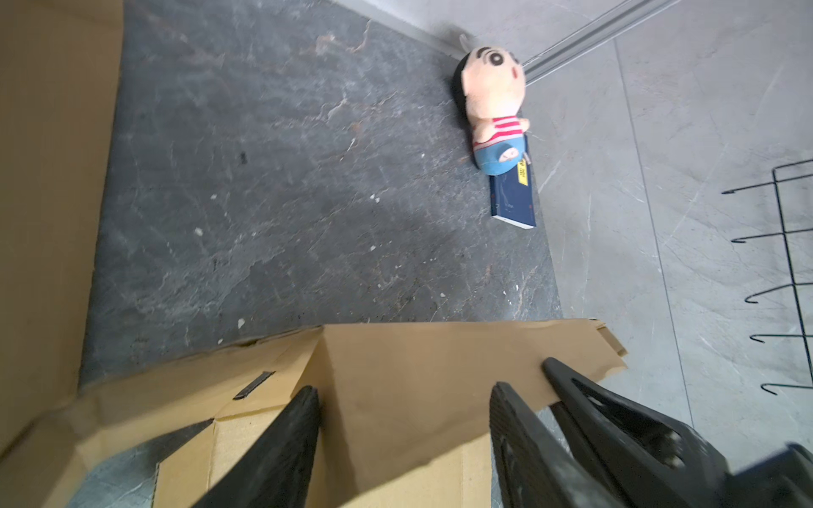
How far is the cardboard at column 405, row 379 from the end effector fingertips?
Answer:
1.3 cm
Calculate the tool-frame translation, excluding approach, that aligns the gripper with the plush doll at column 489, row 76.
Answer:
right 12.0 cm and up 10.1 cm
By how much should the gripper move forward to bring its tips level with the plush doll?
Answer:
37.7 cm
